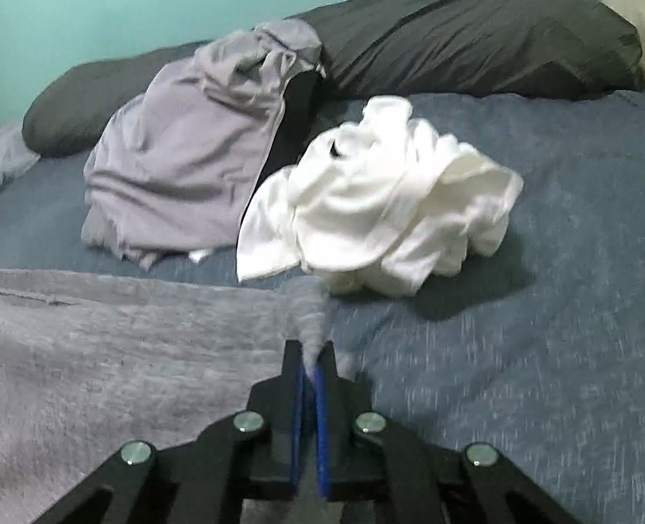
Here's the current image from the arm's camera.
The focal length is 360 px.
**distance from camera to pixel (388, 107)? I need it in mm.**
277 mm

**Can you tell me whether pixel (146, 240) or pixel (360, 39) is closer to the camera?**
pixel (146, 240)

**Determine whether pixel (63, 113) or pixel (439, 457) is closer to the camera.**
pixel (439, 457)

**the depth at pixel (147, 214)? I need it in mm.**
425 mm

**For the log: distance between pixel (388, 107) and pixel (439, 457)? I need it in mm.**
272 mm

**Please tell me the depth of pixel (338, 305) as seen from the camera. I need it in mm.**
317 mm

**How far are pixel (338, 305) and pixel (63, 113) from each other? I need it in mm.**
1067 mm

